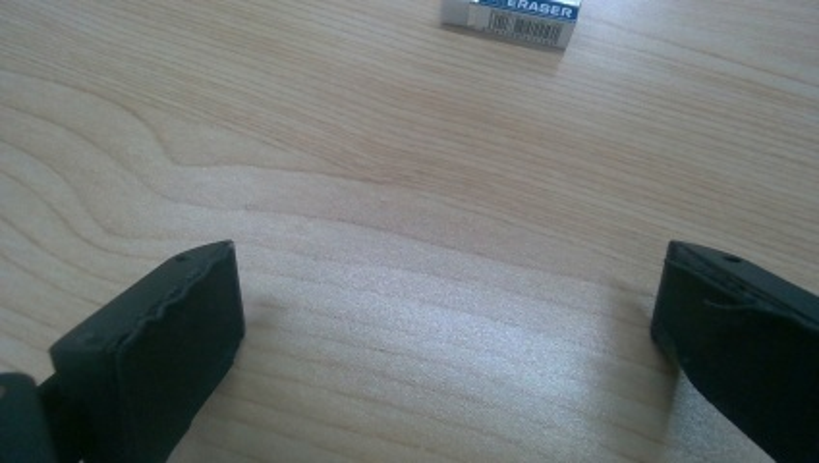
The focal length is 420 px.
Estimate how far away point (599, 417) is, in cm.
8.7
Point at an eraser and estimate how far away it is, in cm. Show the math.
Pixel: (536, 22)
Edge pixels: (447, 24), (574, 24)
Size in the image = 574 - 447 = 127 px
Real size ≈ 4.1 cm
Distance from the camera = focal length · real size / size in the image = 420 · 4.1 / 127 = 13.6 cm
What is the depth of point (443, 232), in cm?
10.7
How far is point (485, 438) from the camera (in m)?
0.086
